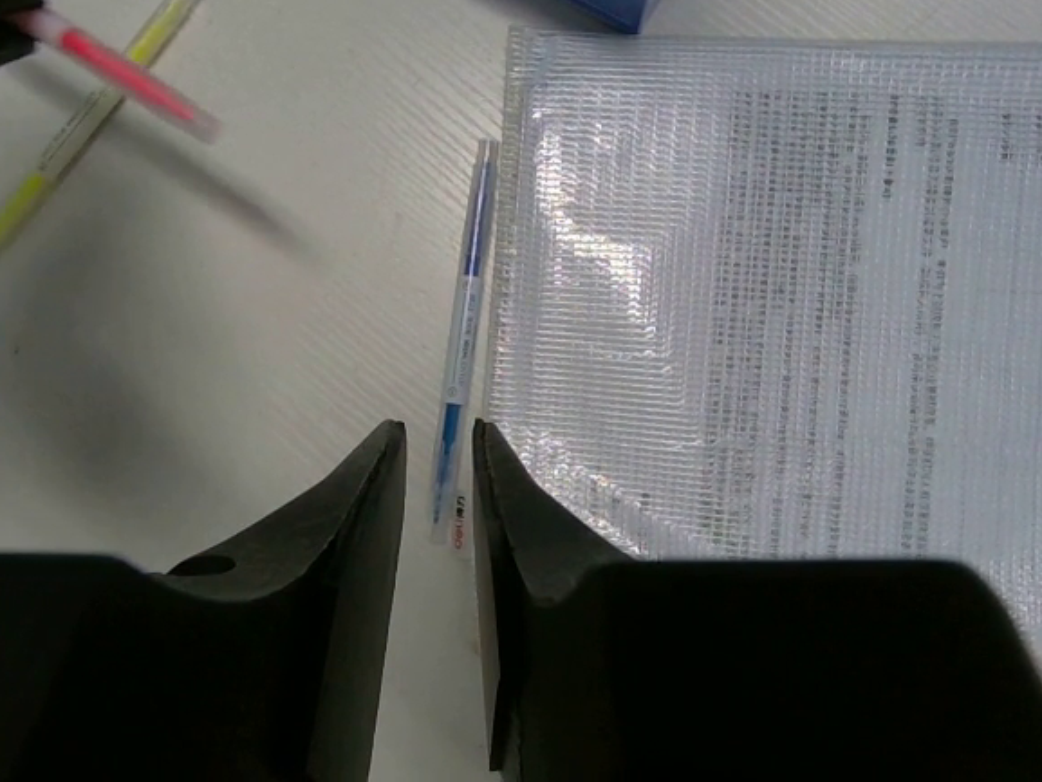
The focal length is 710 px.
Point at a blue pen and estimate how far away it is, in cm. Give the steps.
Position in the image: (450, 508)
Endpoints: (447, 540), (478, 145)
Apparent size = √((478 − 447)² + (540 − 145)²) = 396 px
Real size ≈ 15.3 cm
Depth = focal length × real size / apparent size = 710 × 15.3 / 396 = 27.4 cm
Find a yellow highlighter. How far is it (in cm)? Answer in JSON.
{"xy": [165, 24], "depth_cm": 29.1}
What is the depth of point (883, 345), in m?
0.252
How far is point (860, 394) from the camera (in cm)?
25.3
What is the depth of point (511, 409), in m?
0.269
